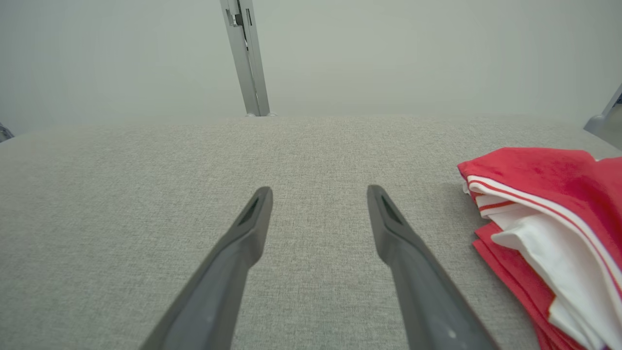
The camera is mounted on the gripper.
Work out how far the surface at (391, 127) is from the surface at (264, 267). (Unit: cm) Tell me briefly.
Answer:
About 26.2 cm, straight-line.
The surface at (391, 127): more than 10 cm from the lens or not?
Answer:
Yes.
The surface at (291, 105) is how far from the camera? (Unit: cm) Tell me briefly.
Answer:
About 70.0 cm.
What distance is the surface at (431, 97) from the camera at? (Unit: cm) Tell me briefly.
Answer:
Maybe 64.3 cm.
